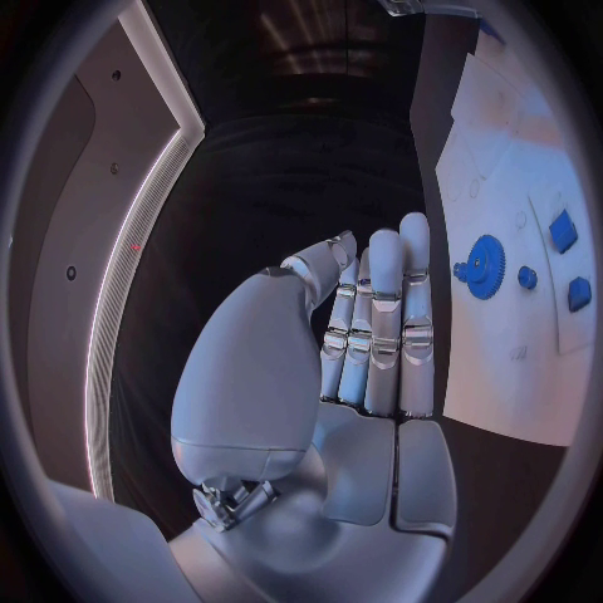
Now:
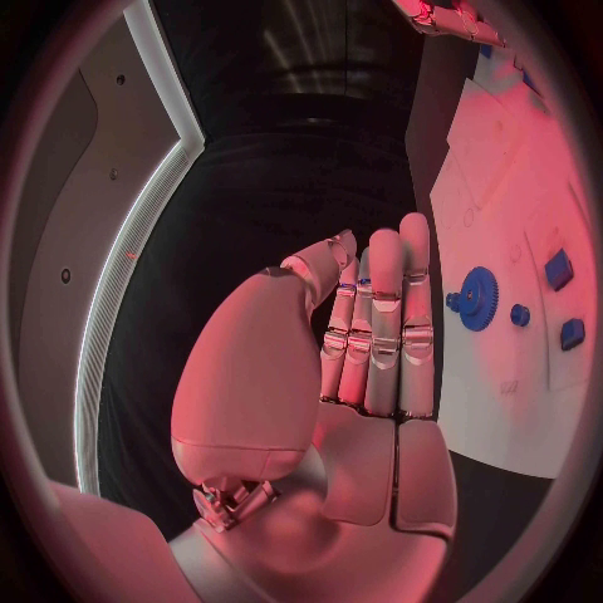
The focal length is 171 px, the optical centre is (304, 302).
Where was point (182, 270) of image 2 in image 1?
[187, 257]
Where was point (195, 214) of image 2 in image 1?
[198, 201]
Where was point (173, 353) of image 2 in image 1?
[181, 340]
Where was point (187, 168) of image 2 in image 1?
[188, 156]
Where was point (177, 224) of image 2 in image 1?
[180, 212]
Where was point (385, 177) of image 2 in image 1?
[389, 155]
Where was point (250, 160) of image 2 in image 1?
[251, 143]
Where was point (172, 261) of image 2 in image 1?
[177, 250]
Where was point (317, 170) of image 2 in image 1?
[320, 149]
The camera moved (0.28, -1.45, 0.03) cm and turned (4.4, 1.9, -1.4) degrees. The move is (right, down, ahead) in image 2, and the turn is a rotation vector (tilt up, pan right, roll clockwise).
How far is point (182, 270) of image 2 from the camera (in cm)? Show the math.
Same point in image 1: (187, 257)
Lens distortion: too large to triangulate
Depth by eye: about 89.1 cm
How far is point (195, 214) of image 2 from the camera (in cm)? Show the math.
Same point in image 1: (198, 201)
Lens distortion: too large to triangulate
Depth by eye: about 101.9 cm
